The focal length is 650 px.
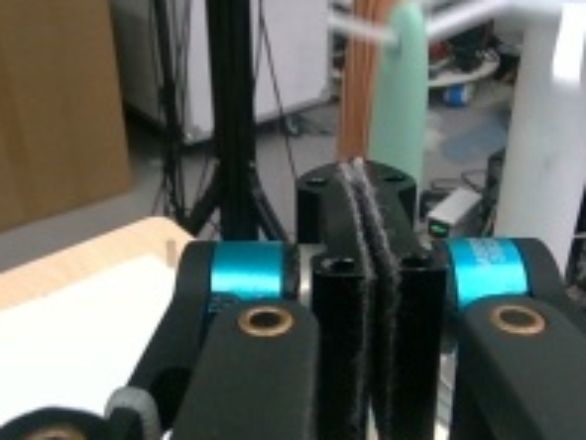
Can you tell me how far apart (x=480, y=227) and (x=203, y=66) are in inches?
39.51

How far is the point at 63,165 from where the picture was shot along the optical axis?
6.751ft

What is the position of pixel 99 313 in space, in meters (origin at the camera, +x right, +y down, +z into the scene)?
(-0.208, 0.100, 0.696)

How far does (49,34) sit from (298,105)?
1104 millimetres

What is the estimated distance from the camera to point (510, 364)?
64 millimetres

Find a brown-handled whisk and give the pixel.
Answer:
(373, 16)

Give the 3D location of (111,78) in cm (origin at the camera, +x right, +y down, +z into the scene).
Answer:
(-57.8, -45.2, 203.5)

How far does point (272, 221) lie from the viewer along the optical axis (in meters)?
1.690

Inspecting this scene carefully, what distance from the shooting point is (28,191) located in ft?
6.637

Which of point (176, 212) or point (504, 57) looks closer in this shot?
point (176, 212)

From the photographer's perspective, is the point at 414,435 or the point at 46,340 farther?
the point at 46,340

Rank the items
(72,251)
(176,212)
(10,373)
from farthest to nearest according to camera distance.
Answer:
1. (176,212)
2. (72,251)
3. (10,373)

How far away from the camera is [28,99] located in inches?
75.11

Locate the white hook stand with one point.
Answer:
[557, 105]

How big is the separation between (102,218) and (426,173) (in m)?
1.158

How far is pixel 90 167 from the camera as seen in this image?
211.7 cm

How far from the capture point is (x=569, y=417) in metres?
0.057

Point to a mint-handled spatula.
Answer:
[406,90]

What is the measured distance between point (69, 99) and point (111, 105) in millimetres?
137

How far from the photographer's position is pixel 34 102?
192.2 centimetres
